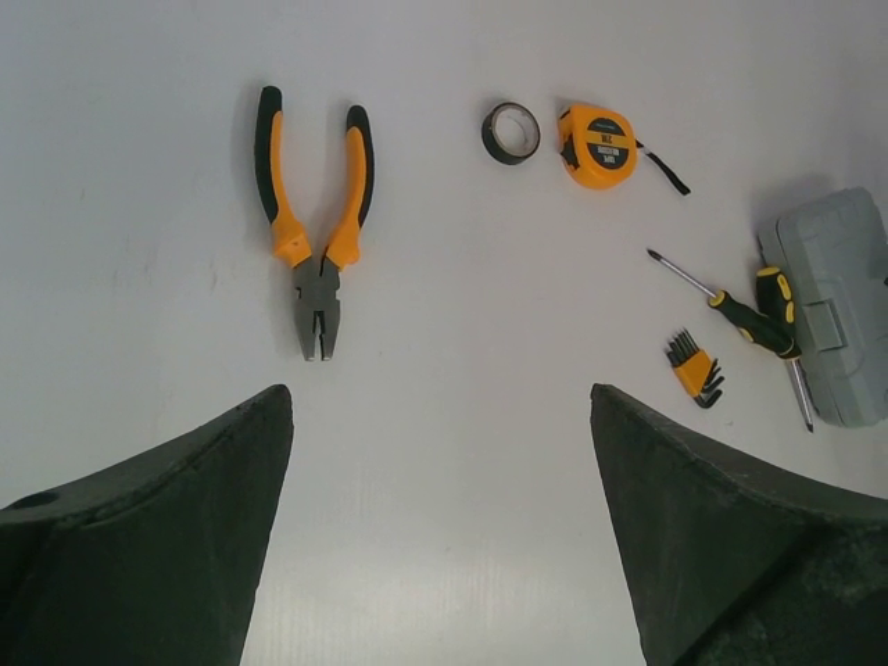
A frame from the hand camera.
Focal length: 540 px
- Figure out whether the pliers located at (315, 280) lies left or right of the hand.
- Going by the photo, left.
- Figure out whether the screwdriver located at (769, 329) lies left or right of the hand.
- Going by the photo, right.
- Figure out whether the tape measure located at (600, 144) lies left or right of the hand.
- Going by the photo, right.
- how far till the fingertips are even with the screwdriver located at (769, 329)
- 210 mm from the fingertips.
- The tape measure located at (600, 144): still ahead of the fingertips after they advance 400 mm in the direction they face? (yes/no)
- no
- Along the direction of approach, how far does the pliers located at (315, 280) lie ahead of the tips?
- That'd be 140 mm.
